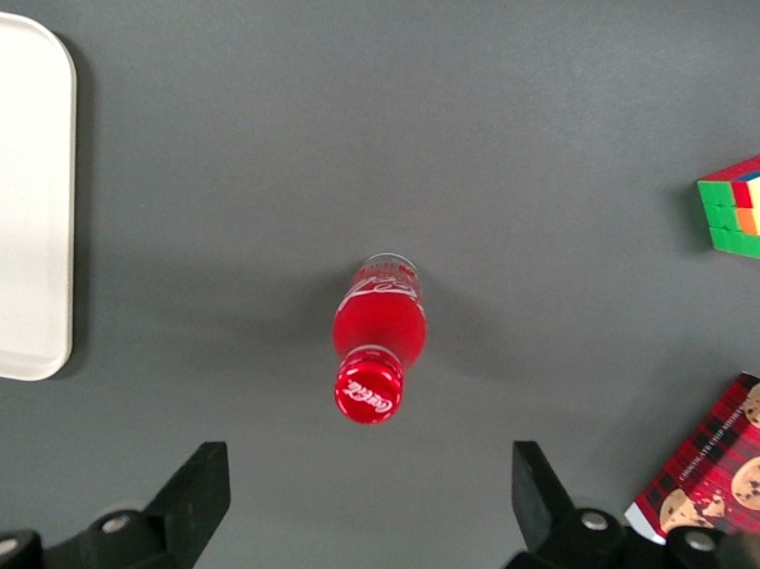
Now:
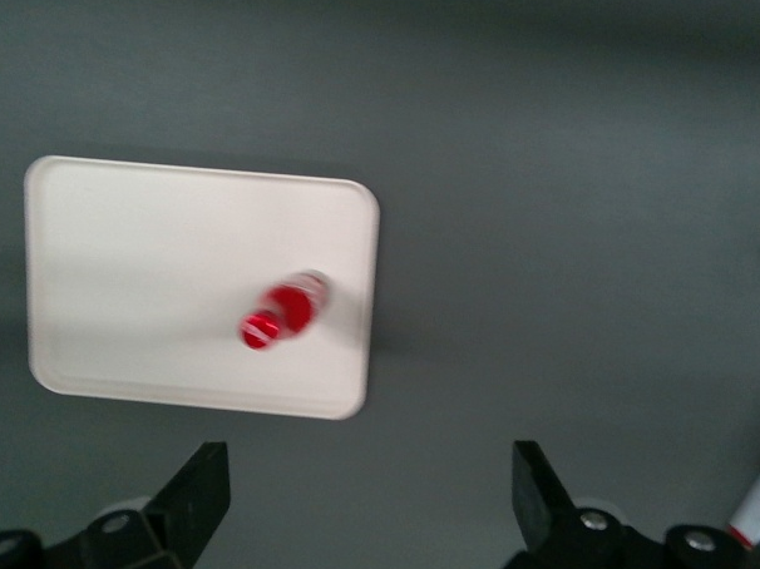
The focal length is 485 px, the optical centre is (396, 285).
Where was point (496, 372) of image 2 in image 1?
[262, 333]
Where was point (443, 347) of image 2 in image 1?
[186, 291]
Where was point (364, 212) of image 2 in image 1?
[58, 72]
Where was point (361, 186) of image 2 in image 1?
[51, 28]
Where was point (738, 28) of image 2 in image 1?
out of view
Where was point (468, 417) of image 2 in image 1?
[224, 393]
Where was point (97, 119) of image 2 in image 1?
out of view
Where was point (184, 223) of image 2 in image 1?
out of view
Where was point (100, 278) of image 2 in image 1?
out of view
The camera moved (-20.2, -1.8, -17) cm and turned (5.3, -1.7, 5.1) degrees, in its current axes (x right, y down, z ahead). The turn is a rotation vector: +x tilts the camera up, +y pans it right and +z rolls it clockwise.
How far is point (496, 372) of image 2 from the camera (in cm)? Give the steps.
In image 1: (262, 333)
Lens distortion: small
Without the rotation = (262, 333) rotated by (-5.3, 1.7, -5.1) degrees = (282, 390)
Parallax in x = 282 - 496 = -214 px
Pixels from centre = 282 - 396 = -114 px
Depth = (focal length * move right - pixels from centre * move ahead) / parallax = (485 * (-20.2) - (-114) * (-17)) / (-214) = (-9797 - 1938) / (-214) = -11735 / (-214) = 54.8 cm
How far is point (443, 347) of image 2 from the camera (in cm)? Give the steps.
In image 1: (186, 291)
Lens distortion: small
Without the rotation = (186, 291) rotated by (-5.3, 1.7, -5.1) degrees = (205, 354)
Parallax in x = 205 - 443 = -238 px
Pixels from centre = 205 - 396 = -191 px
Depth = (focal length * move right - pixels from centre * move ahead) / parallax = (485 * (-20.2) - (-191) * (-17)) / (-238) = (-9797 - 3247) / (-238) = -13044 / (-238) = 54.8 cm
